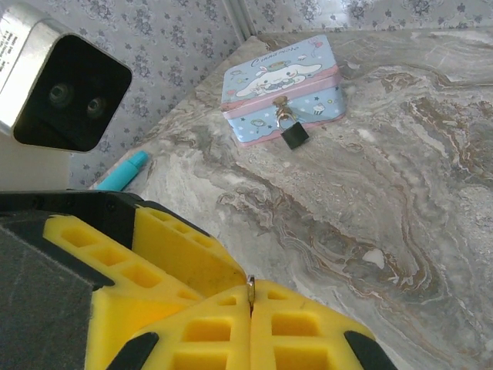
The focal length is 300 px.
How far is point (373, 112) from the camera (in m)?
0.429
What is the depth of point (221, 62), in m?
0.792
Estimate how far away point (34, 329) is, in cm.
7.5
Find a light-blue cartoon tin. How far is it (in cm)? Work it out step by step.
Position in the image: (300, 75)
Endpoints: (223, 115), (339, 73)
Apparent size = √((339 − 223)² + (115 − 73)²) = 123 px
True size ≈ 17.0 cm
Depth = focal length × true size / apparent size = 300 × 17.0 / 123 = 41.5 cm
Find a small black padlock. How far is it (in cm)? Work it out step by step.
Position in the image: (295, 135)
Endpoints: (281, 136), (300, 123)
Apparent size = √((300 − 281)² + (136 − 123)²) = 23 px
True size ≈ 3.3 cm
Depth = focal length × true size / apparent size = 300 × 3.3 / 23 = 43.0 cm
